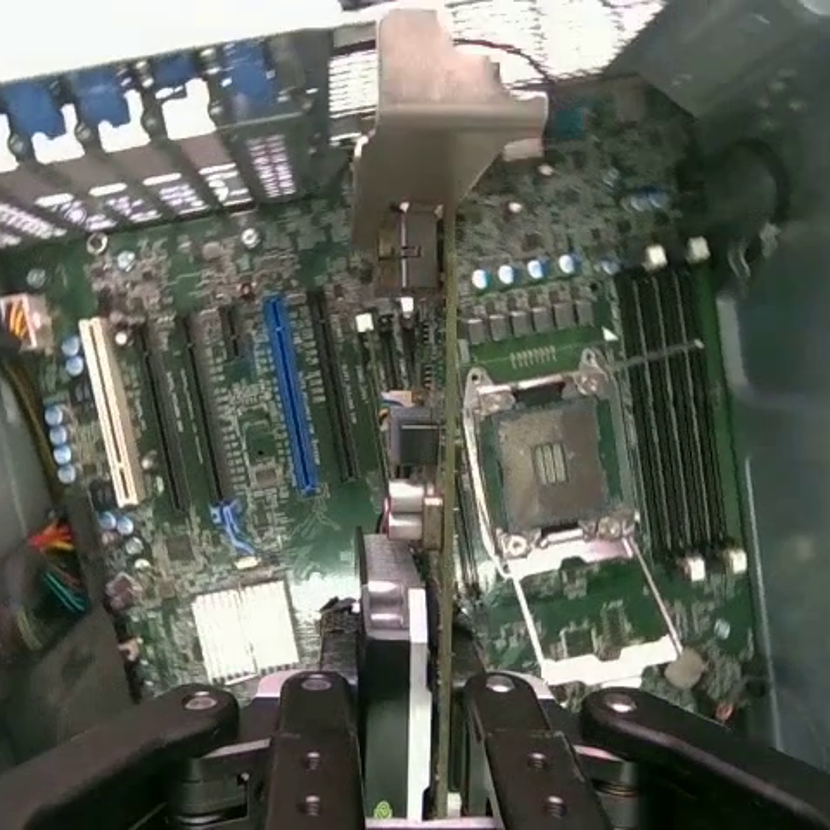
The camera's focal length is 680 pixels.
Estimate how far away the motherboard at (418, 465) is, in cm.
32.3
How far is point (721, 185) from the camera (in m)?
0.30
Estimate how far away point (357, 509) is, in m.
0.32
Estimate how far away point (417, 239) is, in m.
0.13
